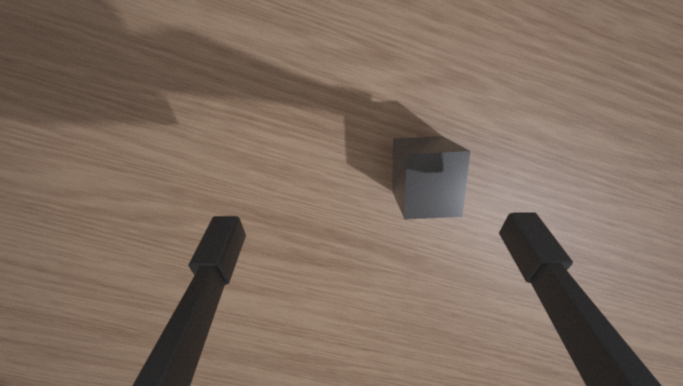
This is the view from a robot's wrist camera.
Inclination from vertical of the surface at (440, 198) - 90 deg
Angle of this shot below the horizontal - 68 deg
